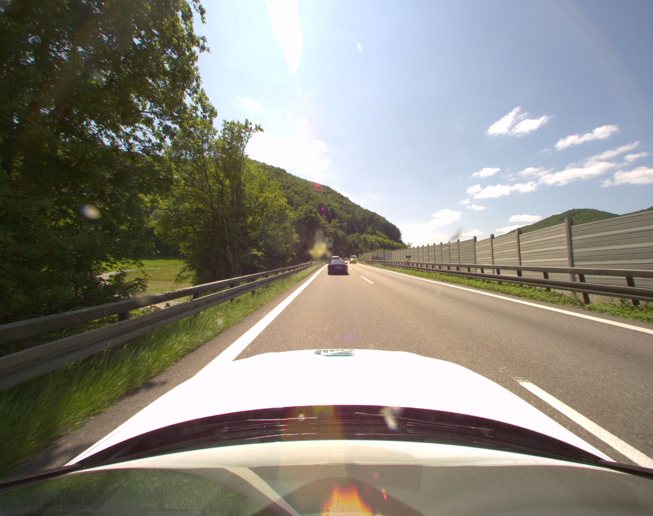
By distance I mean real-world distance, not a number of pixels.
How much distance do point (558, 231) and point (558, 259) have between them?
1.23 metres

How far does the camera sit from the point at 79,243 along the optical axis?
12.3ft

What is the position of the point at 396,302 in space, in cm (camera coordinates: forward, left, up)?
(829, -224, -156)

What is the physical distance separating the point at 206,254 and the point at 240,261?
293cm

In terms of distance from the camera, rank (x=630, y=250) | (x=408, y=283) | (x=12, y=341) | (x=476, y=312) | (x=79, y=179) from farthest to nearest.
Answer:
(x=408, y=283), (x=630, y=250), (x=476, y=312), (x=79, y=179), (x=12, y=341)

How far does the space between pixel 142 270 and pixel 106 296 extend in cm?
324

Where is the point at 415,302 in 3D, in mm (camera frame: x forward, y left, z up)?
(8419, -2905, -1555)

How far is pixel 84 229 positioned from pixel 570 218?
1582 cm

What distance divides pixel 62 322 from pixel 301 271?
17.6m

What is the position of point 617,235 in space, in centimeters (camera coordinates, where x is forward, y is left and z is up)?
(831, -973, 72)

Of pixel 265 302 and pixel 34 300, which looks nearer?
pixel 34 300

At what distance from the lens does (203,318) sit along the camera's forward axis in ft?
17.8

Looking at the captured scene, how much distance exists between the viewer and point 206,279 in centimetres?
2012

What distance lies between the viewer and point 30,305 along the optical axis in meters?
3.24

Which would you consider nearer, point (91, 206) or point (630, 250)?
point (91, 206)

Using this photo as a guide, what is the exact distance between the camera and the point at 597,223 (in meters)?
8.94

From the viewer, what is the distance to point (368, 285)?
13737 millimetres

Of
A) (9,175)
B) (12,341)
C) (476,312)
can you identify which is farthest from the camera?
(476,312)

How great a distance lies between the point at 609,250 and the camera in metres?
8.56

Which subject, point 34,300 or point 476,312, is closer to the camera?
point 34,300

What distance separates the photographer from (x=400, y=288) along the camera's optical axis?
1215 cm

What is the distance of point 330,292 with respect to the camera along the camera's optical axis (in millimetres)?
10862

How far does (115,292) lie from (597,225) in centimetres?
1471
